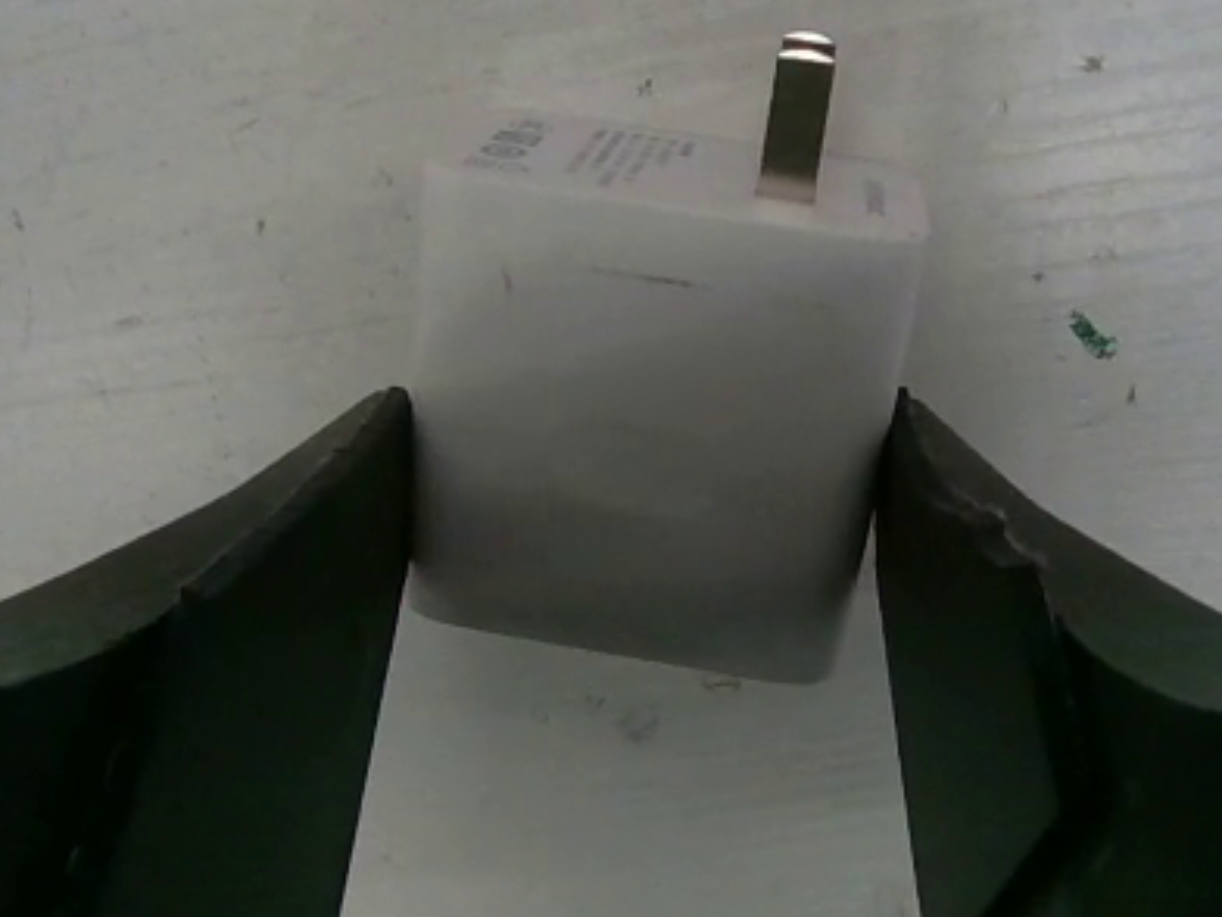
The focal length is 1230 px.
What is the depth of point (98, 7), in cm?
15.5
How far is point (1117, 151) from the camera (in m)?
0.149
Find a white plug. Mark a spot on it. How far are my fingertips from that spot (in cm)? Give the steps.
Where the fingertips would meet: pixel (647, 429), depth ≈ 14.9 cm
White plug: pixel (668, 319), depth ≈ 12.7 cm
Forward = object depth - fingertip depth = 12.7 - 14.9 = -2.2 cm
Right of the fingertips ≈ 0.3 cm
Down from the fingertips ≈ -1.4 cm
Straight-line distance = √(forward² + right² + down²) = √((-2.2)² + 0.3² + (-1.4)²) = 2.6 cm
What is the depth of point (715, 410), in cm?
13.0
